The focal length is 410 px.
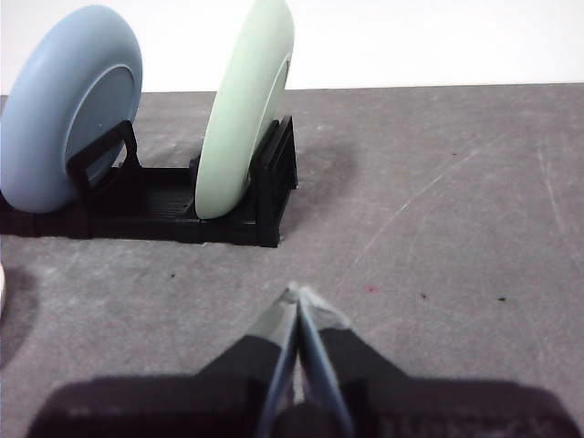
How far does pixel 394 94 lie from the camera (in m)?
0.705

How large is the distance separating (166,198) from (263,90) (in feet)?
0.668

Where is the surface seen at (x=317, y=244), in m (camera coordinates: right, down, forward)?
(0.016, 0.023, 0.362)

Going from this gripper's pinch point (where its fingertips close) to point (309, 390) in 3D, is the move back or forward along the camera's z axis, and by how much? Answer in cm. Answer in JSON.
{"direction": "back", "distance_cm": 2.7}

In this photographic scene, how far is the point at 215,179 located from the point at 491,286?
0.215 m

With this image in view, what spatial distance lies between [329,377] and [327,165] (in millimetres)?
425

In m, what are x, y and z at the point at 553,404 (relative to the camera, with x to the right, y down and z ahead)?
(0.033, 0.025, 0.054)

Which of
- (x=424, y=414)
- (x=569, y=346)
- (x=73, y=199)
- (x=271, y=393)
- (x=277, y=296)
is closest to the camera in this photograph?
(x=424, y=414)

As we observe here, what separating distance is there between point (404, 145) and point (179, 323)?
361mm

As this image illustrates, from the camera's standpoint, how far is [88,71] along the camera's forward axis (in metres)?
0.325

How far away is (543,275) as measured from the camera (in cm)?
31.0

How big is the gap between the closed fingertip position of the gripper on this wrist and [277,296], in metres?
0.181

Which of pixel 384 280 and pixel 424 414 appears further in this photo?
pixel 384 280

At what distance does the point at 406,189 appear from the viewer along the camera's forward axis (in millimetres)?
432

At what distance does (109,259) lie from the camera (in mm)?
362

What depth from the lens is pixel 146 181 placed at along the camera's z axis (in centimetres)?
46.7

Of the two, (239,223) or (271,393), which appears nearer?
(271,393)

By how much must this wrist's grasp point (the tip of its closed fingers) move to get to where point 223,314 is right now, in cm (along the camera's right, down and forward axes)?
(-5.5, 4.4, 16.4)

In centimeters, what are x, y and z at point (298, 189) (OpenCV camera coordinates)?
(0.0, -3.1, 44.8)

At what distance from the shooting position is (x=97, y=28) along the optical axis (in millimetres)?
328

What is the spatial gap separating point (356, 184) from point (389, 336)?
0.209m

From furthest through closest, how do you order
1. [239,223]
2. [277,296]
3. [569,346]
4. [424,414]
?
[239,223]
[277,296]
[569,346]
[424,414]

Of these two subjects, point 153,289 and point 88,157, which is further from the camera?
point 88,157

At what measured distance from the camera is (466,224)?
371 mm

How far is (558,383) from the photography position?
235mm

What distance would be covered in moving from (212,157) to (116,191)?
206 mm

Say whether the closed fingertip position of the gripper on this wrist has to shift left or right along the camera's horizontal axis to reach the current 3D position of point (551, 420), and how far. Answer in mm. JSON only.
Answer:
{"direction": "right", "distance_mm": 33}
